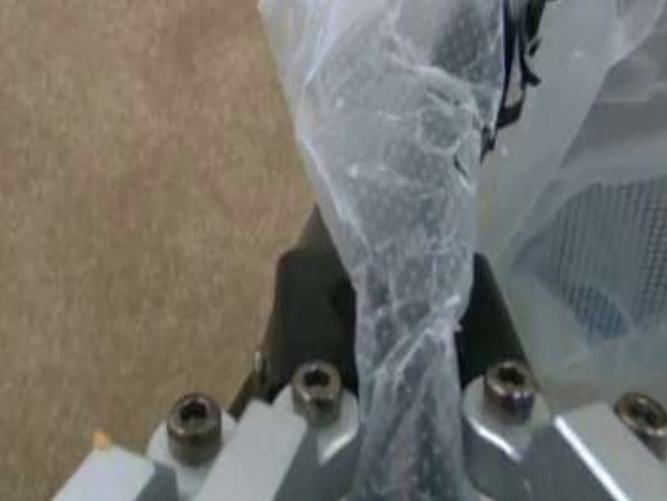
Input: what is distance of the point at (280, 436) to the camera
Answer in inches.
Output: 3 inches
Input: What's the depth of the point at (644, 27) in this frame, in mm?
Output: 144 millimetres
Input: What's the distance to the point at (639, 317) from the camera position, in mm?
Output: 211 millimetres
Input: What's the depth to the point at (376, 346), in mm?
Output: 99 millimetres
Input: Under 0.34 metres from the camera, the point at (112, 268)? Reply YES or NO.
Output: NO
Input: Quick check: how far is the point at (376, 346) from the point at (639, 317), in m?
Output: 0.15 metres
